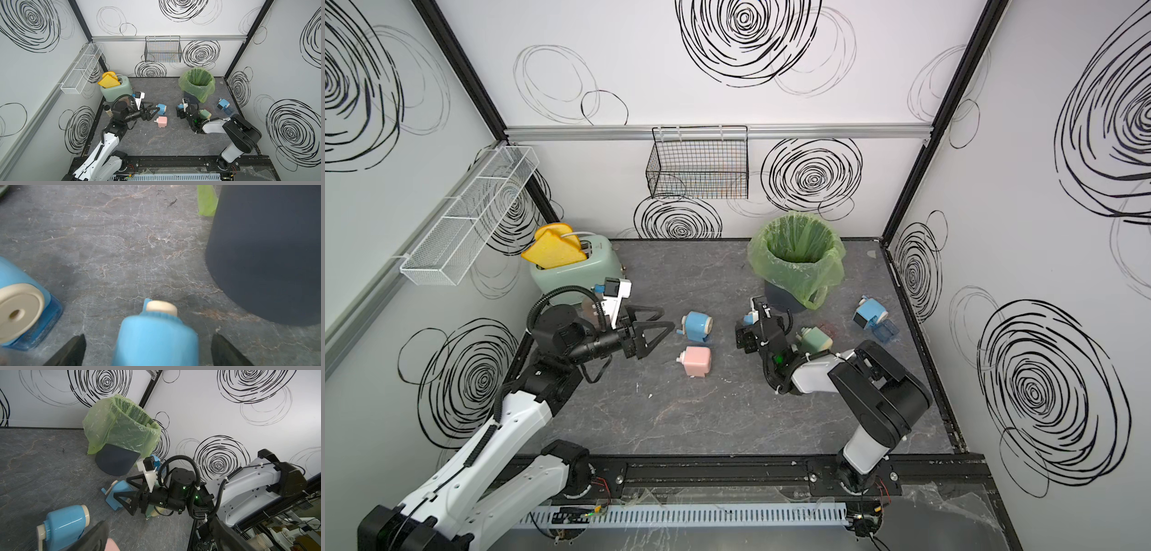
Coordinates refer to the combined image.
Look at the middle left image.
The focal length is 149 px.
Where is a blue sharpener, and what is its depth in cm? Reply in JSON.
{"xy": [154, 351], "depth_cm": 8.4}
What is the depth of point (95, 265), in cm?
22.8
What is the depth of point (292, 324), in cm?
15.7
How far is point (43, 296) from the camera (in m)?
0.14
